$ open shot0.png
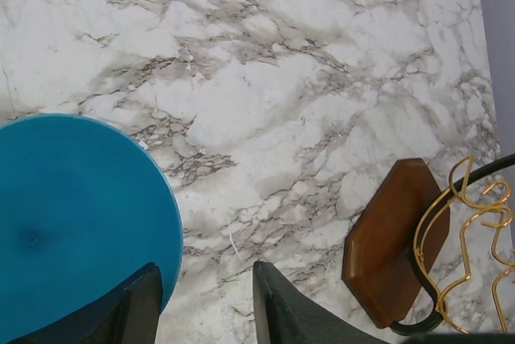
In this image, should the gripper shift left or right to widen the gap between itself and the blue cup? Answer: Right.
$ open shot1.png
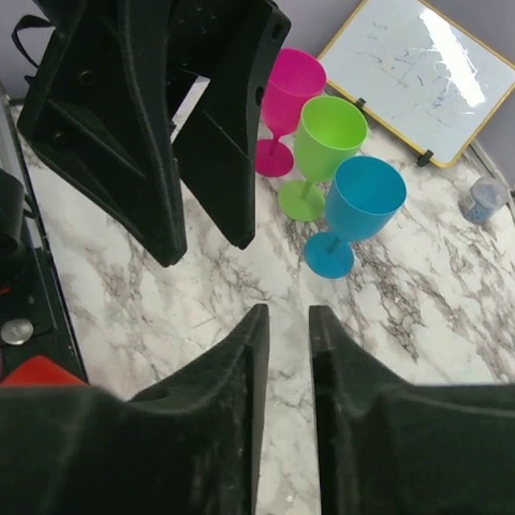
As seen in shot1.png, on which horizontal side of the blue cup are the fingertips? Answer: Left.
